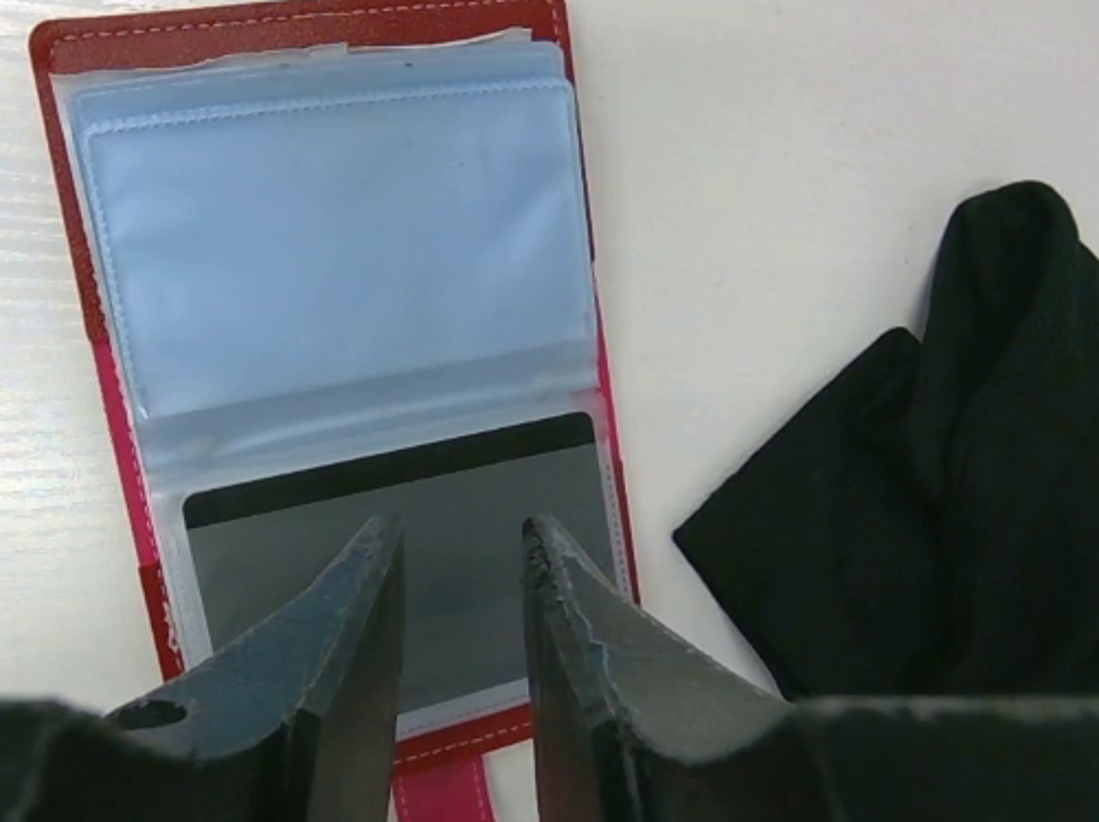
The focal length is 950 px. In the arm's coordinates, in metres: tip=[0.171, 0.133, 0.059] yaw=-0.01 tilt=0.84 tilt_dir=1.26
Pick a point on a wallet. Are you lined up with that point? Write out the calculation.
Wallet: pixel (316, 147)
Where the gripper would land, going straight down: (394, 490)
Error right in the image ~ -0.015 m
Error up in the image ~ 0.067 m
Image right, in the arm's axes = (cos(yaw), sin(yaw)) = (cos(-0.01), sin(-0.01)) = (1.000, -0.010)
Image up, in the arm's axes = (-sin(yaw), cos(yaw)) = (0.010, 1.000)
Move = error right * image right + error up * image up = -0.015 * (1.000, -0.010) + 0.067 * (0.010, 1.000) = (-0.014, 0.067) m
Target = tip + move = (0.171, 0.133) + (-0.014, 0.067) = (0.157, 0.200) m
Length of the move = sqrt((-0.014)**2 + 0.067**2) = 0.068 m
Lined up (within 0.02 m)? 0.068 >= 0.02, so no
